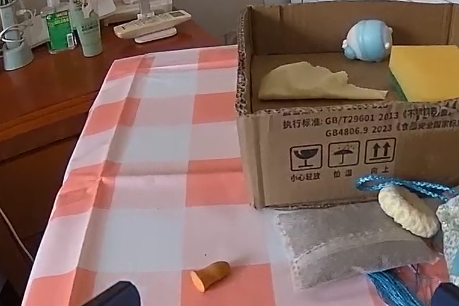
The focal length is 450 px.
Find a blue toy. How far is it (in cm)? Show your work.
Pixel: (369, 38)
Endpoints: (345, 39), (391, 41)
Span in the image = √((391 − 345)² + (41 − 39)²) = 46 px
Real span ≈ 4.7 cm
Depth = focal length × real span ÷ span in the image = 450 × 4.7 ÷ 46 = 46.0 cm
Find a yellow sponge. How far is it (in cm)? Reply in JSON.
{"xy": [429, 73], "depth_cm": 35.7}
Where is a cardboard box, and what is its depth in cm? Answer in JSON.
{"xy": [306, 152], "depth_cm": 27.4}
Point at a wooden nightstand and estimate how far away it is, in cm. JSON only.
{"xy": [25, 116], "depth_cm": 52.5}
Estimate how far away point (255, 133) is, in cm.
26.1
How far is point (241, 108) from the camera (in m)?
0.263
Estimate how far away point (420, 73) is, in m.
0.358
